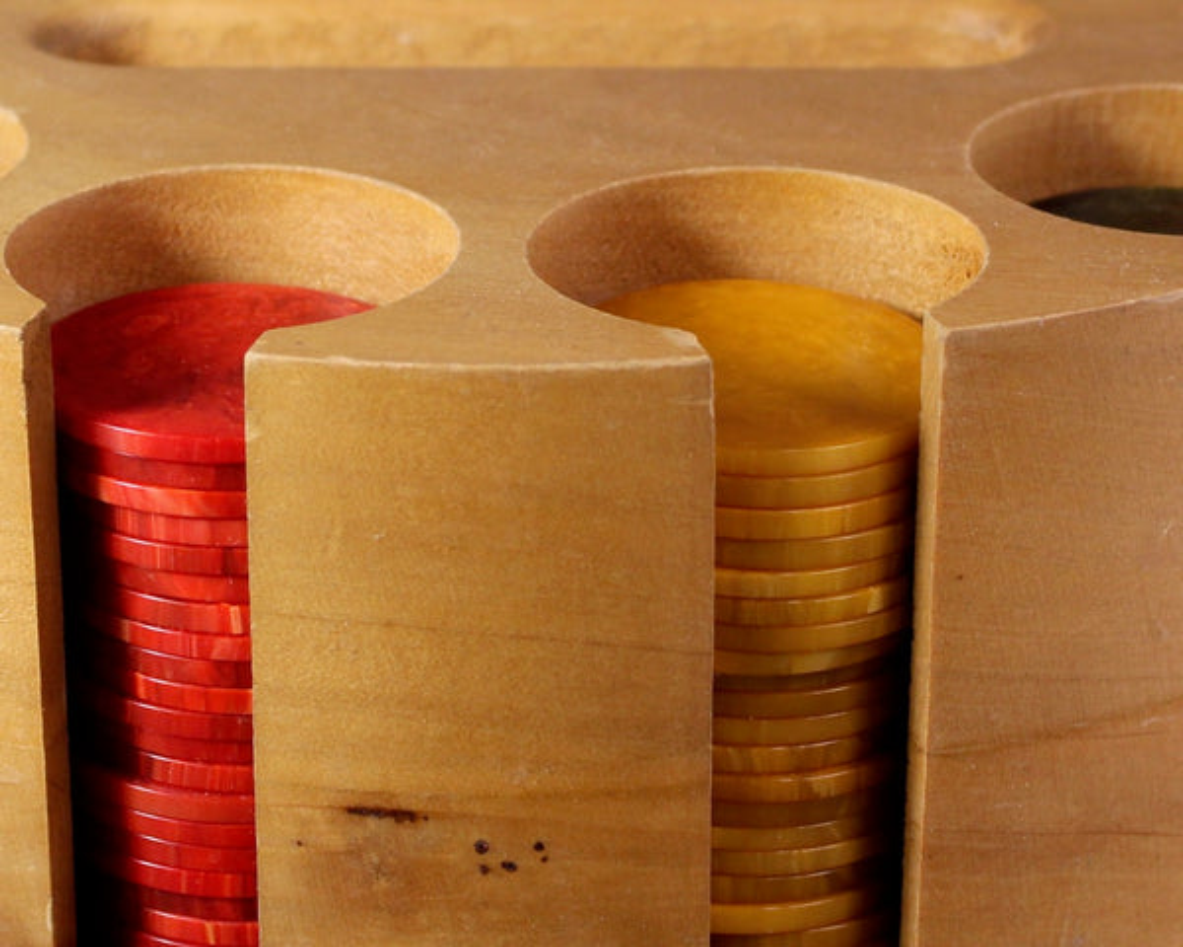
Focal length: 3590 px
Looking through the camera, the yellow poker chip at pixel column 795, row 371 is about 32.1 cm away.
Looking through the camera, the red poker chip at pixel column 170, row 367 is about 32.1 cm away.
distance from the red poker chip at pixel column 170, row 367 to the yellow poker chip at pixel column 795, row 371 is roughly 5.6 cm
